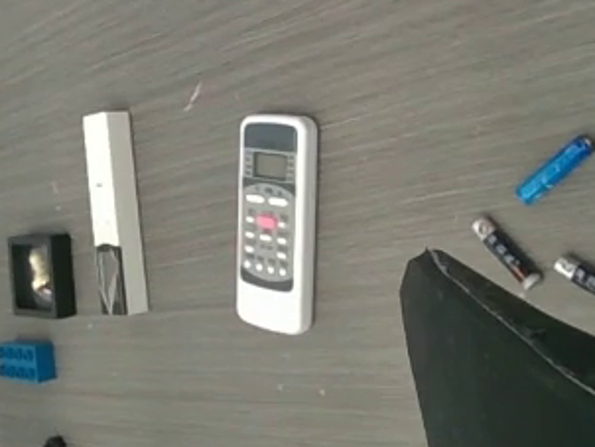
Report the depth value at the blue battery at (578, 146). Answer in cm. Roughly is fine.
40 centimetres
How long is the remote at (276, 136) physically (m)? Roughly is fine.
0.13 metres
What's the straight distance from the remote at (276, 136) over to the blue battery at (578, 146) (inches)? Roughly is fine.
7 inches
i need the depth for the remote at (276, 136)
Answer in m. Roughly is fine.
0.52 metres
